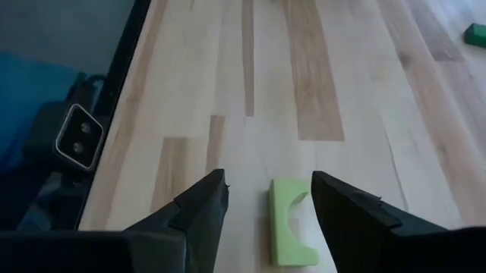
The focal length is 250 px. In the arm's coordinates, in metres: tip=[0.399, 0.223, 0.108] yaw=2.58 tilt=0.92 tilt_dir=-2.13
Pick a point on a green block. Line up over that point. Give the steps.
Green block: pixel (292, 254)
Going straight down, the gripper lands at: (261, 229)
Offset right in the picture ~ 0.019 m
Offset up in the picture ~ -0.021 m
Picture right, in the arm's axes = (cos(yaw), sin(yaw)) = (cos(2.58), sin(2.58)) = (-0.846, 0.533)
Picture up, in the arm's axes = (-sin(yaw), cos(yaw)) = (-0.533, -0.846)
Move = offset right * picture right + offset up * picture up = 0.019 * (-0.846, 0.533) + (-0.021) * (-0.533, -0.846) = (-0.005, 0.028) m
Goal = tip + move = (0.399, 0.223) + (-0.005, 0.028) = (0.394, 0.251) m
Distance to move = sqrt((-0.005)**2 + 0.028**2) = 0.028 m
Lined up already (within 0.02 m)? 0.028 >= 0.02, so no
